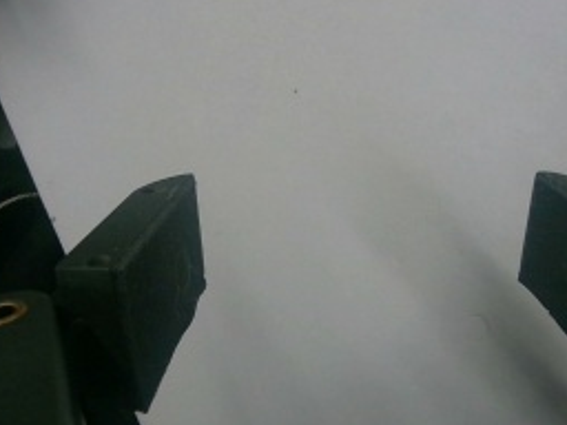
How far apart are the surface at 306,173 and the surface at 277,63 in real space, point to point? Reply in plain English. Around 5.5 centimeters.
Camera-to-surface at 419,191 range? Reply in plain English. The surface at 419,191 sits about 14.9 centimeters away.
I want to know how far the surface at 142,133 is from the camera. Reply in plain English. Somewhere near 21.6 centimeters.
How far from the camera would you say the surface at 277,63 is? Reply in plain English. That's 19.8 centimeters.
